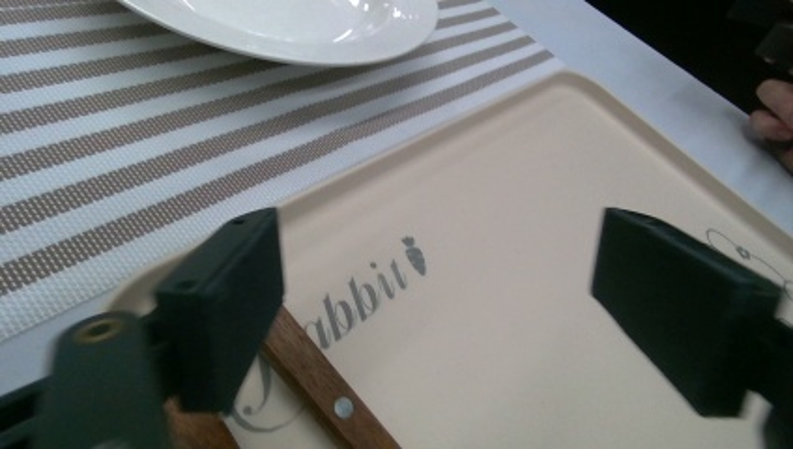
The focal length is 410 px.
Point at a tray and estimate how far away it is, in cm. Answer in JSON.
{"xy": [438, 244], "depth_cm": 19.7}
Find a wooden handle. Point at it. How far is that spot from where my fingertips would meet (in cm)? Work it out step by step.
Where the fingertips would meet: at (432, 231), depth ≈ 11.2 cm
Wooden handle: at (309, 375), depth ≈ 13.3 cm
Ahead = object depth − fingertip depth = 13.3 − 11.2 = 2.1 cm
Right of the fingertips ≈ -3.8 cm
Down from the fingertips ≈ 4.8 cm
Distance = √(ahead² + right² + down²) = √(2.1² + (-3.8)² + 4.8²) = 6.5 cm
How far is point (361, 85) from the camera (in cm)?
25.5
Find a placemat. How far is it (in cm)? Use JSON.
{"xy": [167, 133], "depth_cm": 18.5}
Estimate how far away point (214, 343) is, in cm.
6.4
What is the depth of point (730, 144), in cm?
38.5
